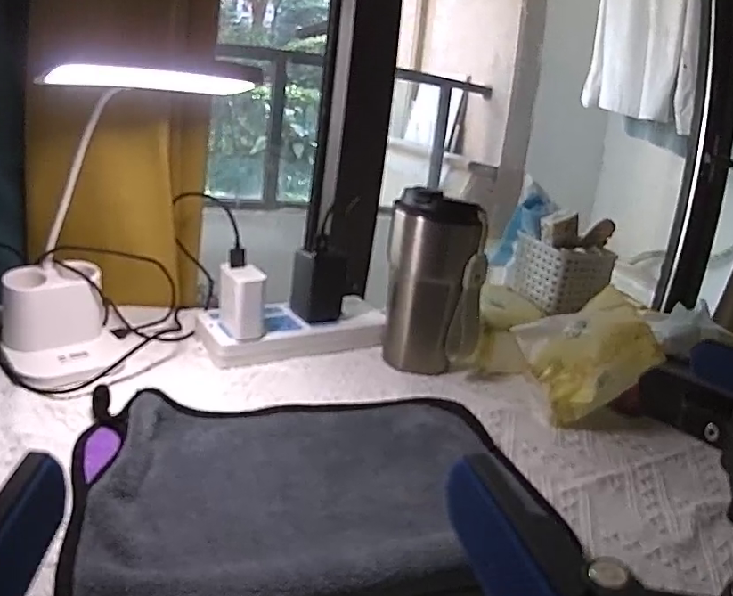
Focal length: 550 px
Q: Give the depth of the lit desk lamp located at x=56, y=319 relative to the camera.
A: 40.7 cm
Q: Give the depth of the surface at x=80, y=306 relative to the camera.
A: 42.4 cm
Q: Give the depth of the power strip located at x=292, y=328 relative to the camera.
A: 51.1 cm
Q: Give the depth of the surface at x=459, y=190 relative to the camera.
A: 236.9 cm
Q: Give the depth of the grey towel located at x=283, y=507 relative to the camera.
A: 30.7 cm
Q: Give the depth of the surface at x=557, y=143 relative to the camera.
A: 243.4 cm
Q: What's the camera depth reading for the steel tumbler located at x=430, y=292?
A: 48.7 cm
